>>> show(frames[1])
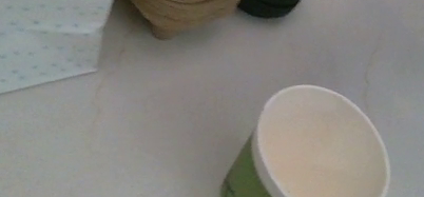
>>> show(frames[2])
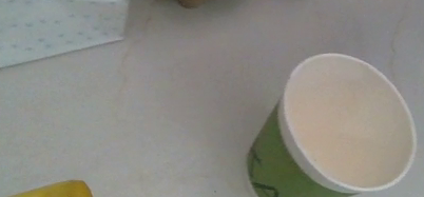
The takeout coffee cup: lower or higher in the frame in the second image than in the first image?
Higher
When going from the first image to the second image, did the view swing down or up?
Down
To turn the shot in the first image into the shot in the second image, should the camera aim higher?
No
